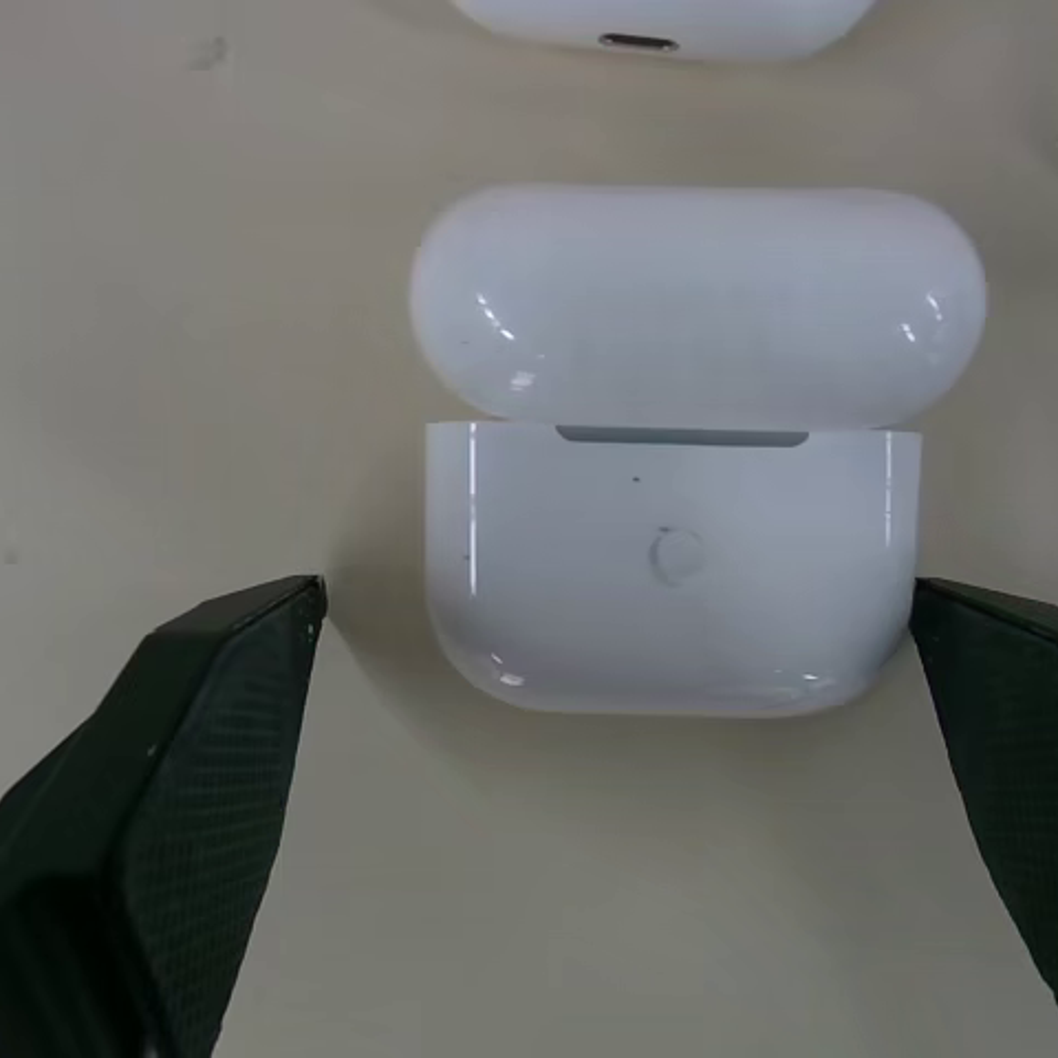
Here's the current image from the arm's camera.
Give your best guess for how wide the white case is. No need to be exact.
Answer: 5 cm
How far does the white case lie from the point of view of this shot? No need to be exact.
Answer: 8 cm
